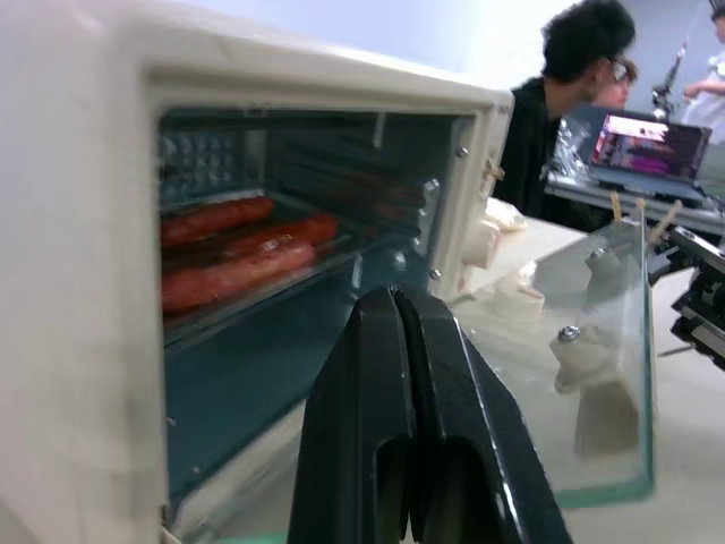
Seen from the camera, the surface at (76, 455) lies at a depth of 5 inches.
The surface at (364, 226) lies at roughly 16 inches from the camera.
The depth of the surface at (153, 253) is 5 inches.
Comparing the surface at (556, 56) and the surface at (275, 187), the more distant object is the surface at (556, 56).
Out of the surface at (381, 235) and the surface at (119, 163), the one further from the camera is the surface at (381, 235).
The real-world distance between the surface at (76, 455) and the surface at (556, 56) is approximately 47 inches.
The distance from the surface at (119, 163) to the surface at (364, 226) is 12 inches.
